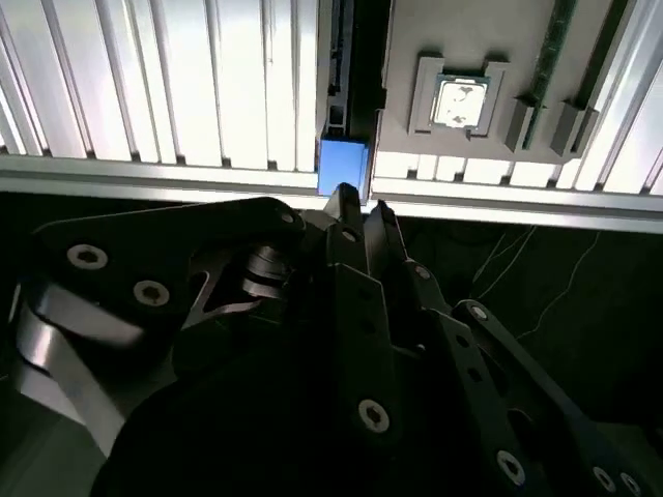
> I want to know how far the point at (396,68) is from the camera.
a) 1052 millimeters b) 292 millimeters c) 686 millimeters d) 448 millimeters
b)
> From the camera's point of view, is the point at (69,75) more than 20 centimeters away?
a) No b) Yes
b)
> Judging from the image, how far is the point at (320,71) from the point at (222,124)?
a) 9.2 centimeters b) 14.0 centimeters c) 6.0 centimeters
a)
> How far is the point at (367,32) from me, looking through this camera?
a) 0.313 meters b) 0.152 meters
b)
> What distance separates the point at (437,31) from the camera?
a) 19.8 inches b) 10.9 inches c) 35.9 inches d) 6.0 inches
b)
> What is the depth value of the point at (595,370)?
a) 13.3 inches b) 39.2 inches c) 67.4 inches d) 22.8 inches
c)
